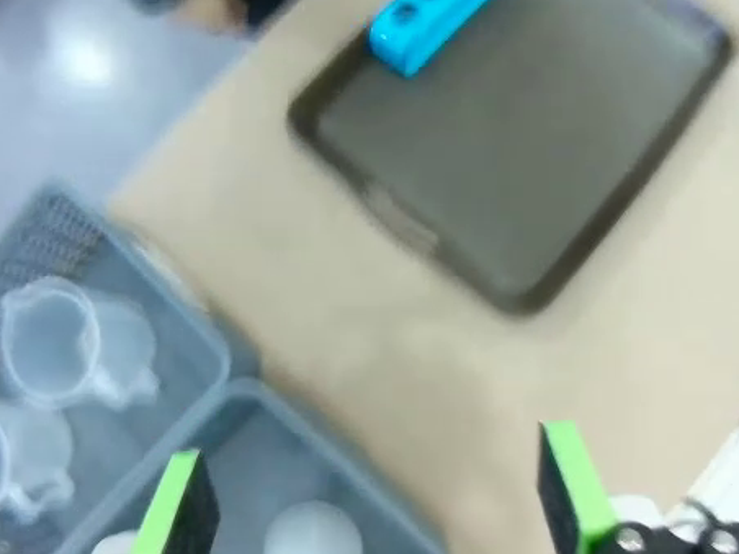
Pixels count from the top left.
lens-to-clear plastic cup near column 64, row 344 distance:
52.2 centimetres.
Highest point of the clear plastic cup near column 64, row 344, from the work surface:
12.1 centimetres.
